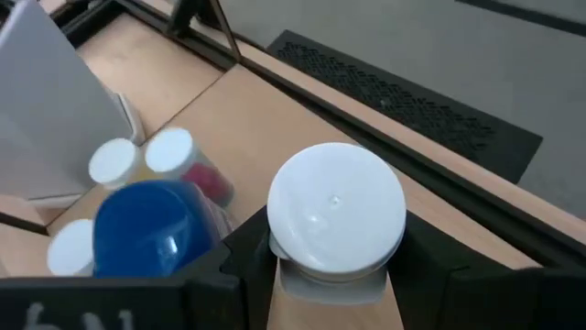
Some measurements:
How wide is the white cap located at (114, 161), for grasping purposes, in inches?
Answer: 1.0 in.
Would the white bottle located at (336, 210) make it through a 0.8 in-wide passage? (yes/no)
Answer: No.
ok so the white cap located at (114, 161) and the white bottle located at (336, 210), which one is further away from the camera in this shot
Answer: The white cap.
